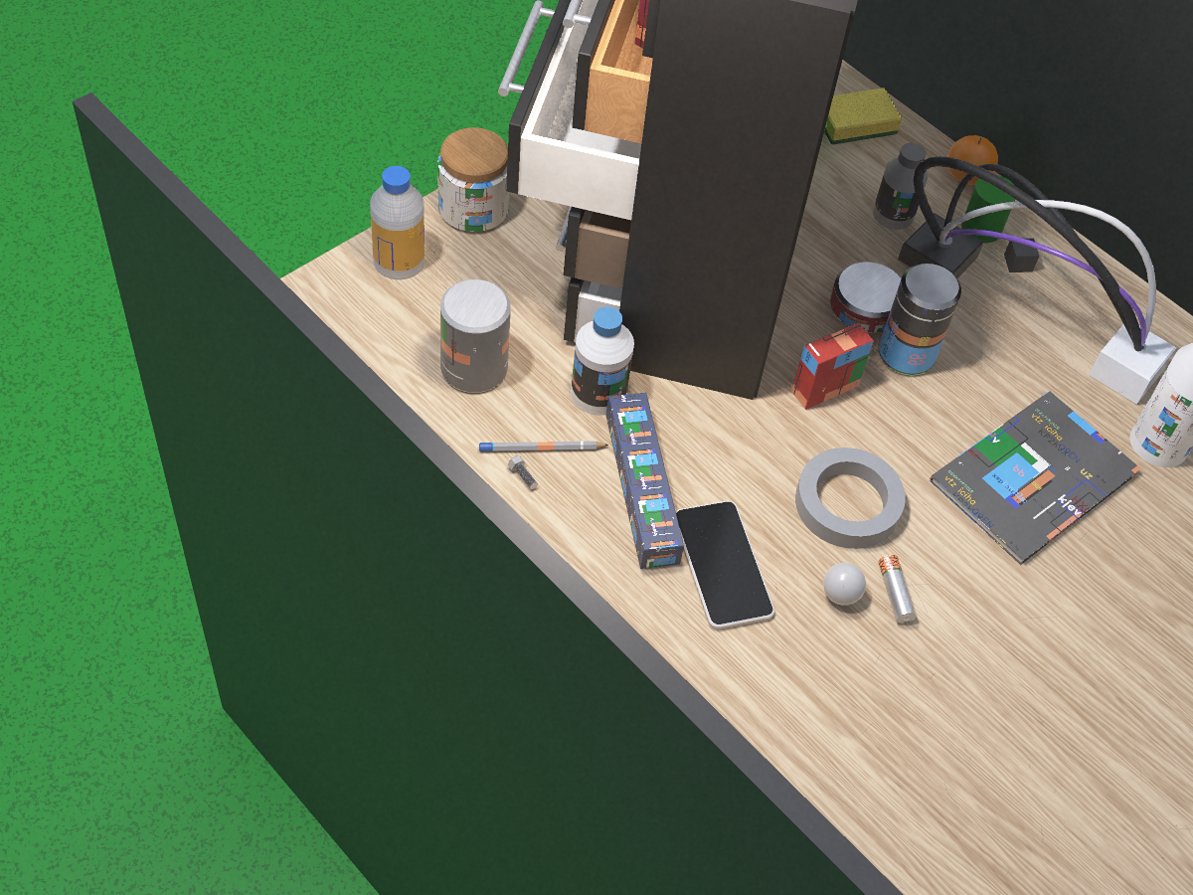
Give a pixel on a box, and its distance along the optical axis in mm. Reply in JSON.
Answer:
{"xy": [831, 365], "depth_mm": 1745}

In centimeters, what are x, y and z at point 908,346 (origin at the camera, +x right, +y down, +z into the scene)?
(34.4, -11.2, 179.1)

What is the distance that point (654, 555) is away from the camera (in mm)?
1639

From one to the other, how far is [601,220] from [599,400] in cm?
20.1

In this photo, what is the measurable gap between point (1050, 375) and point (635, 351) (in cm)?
48.0

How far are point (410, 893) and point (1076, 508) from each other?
102.1 centimetres

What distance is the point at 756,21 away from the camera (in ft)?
4.566

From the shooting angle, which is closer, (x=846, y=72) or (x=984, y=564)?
(x=984, y=564)

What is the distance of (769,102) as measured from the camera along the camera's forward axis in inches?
57.42

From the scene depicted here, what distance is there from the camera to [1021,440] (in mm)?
1778

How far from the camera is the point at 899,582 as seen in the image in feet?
5.401

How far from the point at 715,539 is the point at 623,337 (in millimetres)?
231

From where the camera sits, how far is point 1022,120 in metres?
2.236

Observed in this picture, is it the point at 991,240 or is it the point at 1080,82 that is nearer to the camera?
the point at 991,240

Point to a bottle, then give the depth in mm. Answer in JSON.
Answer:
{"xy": [900, 189], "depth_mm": 1913}

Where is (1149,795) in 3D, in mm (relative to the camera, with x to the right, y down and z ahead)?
(530, 333, 1552)

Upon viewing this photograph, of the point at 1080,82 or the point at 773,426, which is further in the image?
the point at 1080,82

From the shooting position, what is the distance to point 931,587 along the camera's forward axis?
1.671 meters

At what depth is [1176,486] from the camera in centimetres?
177.0
